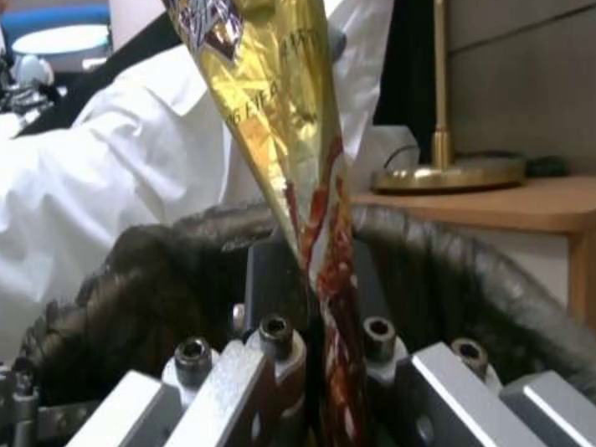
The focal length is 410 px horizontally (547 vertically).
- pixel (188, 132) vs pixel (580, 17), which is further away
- pixel (580, 17)
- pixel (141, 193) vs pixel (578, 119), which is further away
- pixel (578, 119)
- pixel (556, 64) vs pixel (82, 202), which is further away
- pixel (556, 64)
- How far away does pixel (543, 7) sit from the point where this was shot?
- 64.8 cm
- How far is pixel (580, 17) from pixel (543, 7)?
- 5.5 cm
